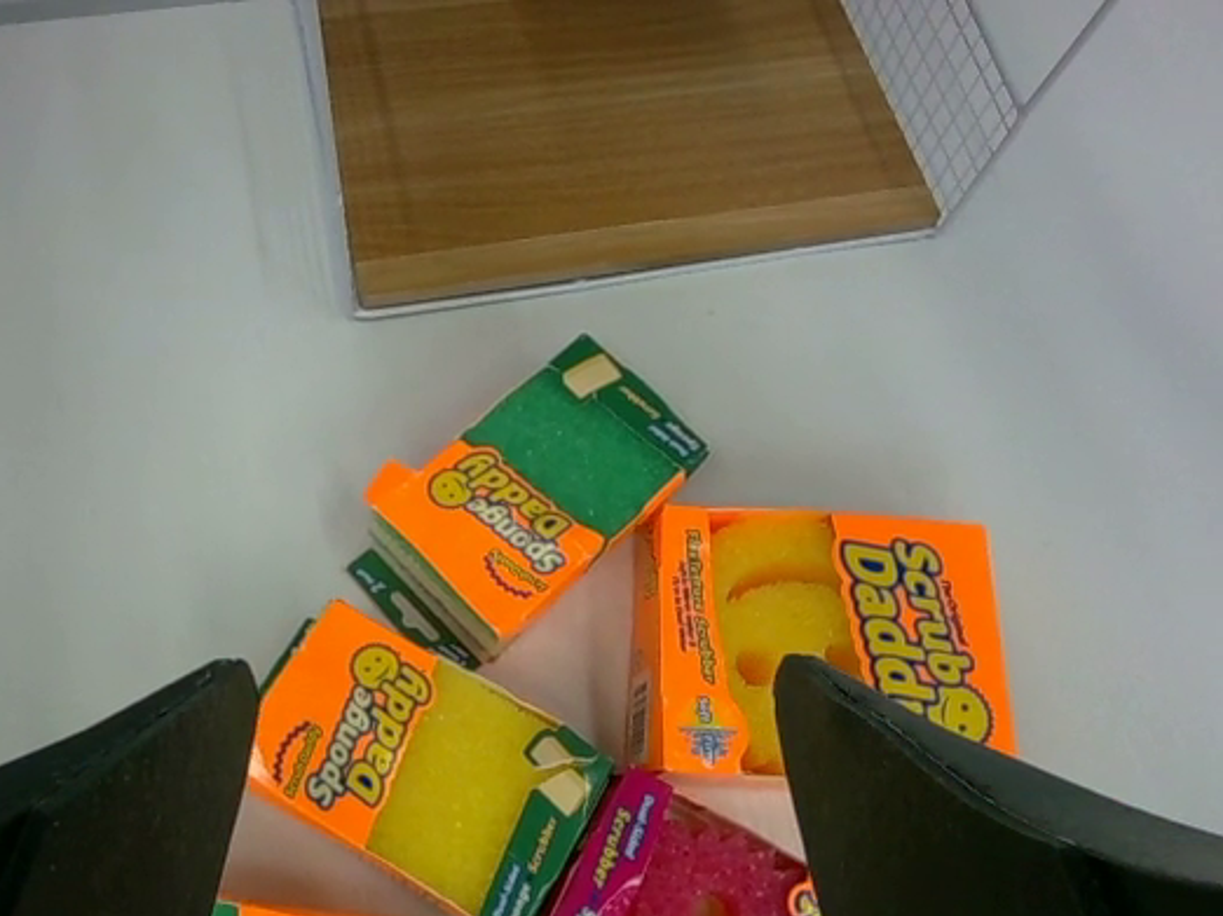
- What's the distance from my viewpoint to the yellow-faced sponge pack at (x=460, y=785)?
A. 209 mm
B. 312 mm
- B
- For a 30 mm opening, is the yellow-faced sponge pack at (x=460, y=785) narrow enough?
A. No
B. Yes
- A
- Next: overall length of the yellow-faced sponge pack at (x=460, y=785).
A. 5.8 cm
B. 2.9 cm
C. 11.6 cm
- C
